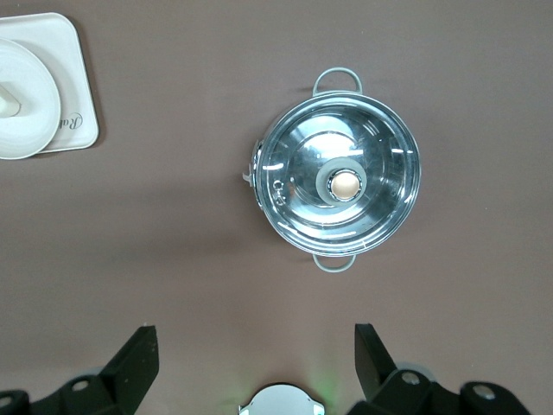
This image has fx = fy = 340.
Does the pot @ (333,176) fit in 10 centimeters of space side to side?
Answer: No
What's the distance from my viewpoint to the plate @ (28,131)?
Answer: 59.4 centimeters
